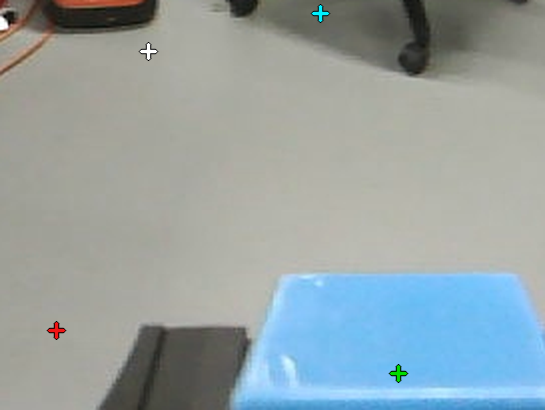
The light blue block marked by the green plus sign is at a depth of 0.1 m.
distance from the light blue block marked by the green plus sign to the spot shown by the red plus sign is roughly 1.4 m
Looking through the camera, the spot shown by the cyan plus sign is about 2.0 m away.
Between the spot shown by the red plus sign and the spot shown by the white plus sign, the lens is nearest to the spot shown by the red plus sign.
